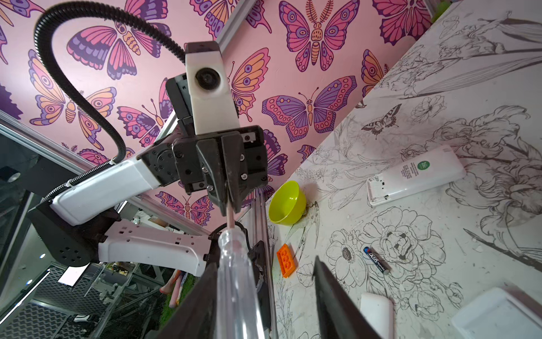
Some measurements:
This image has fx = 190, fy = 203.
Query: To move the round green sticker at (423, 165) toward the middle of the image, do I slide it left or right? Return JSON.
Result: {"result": "left"}
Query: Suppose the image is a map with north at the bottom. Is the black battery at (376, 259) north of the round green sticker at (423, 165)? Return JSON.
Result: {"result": "yes"}
